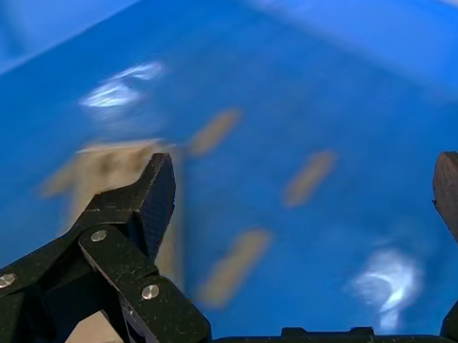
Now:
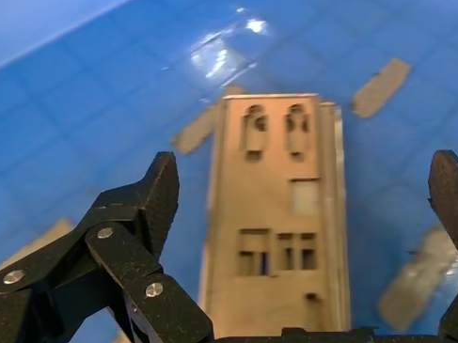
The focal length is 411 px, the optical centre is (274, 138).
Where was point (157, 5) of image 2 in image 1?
[30, 75]
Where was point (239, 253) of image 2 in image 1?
hidden
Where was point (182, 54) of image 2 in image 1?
[52, 116]
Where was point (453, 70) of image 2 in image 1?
[269, 113]
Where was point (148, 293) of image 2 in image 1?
on the gripper
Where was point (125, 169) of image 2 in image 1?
[0, 212]
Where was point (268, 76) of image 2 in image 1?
[125, 128]
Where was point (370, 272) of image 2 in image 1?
[196, 265]
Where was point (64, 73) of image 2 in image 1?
out of view
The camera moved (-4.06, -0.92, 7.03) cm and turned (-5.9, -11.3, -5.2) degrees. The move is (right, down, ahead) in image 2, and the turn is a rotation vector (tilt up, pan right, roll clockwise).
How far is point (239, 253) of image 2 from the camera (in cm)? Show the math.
Match in image 1: hidden, so can't triangulate
Estimated depth ≈ 15.8 cm
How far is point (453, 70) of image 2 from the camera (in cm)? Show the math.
Match in image 1: (269, 113)
Lens distortion: small
Corrected for the turn = (269, 113) rotated by (5.9, 11.3, 5.2) degrees = (356, 73)
Shift in x = 356 − 453 = -97 px
Pixels from centre = 356 − 274 = 82 px
Depth = (focal length × move right − pixels from centre × move ahead) / shift = (411 × (-4.06) − 82 × 7.03) / (-97) = (-1668.66 − 576.46) / (-97) = -2245.12 / (-97) = 23.1 cm
